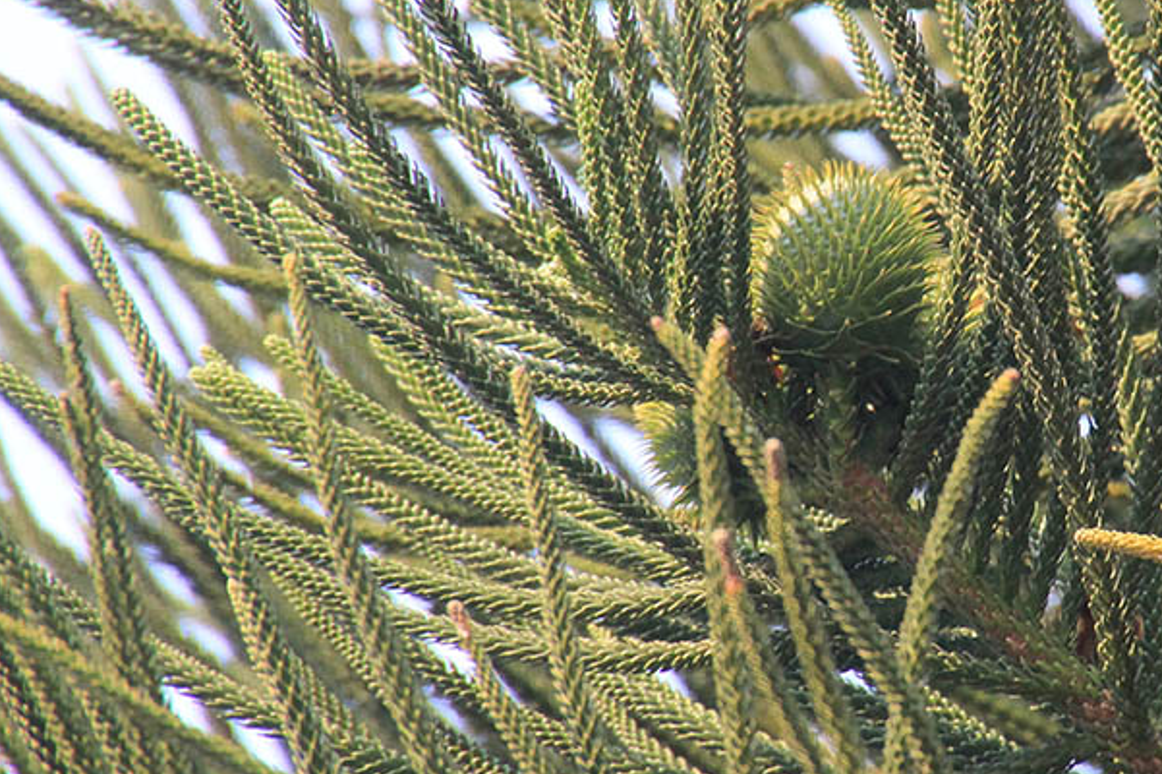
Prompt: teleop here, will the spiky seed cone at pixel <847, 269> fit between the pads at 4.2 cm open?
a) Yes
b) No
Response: b

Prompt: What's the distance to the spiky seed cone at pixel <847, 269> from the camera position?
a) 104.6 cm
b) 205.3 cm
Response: a

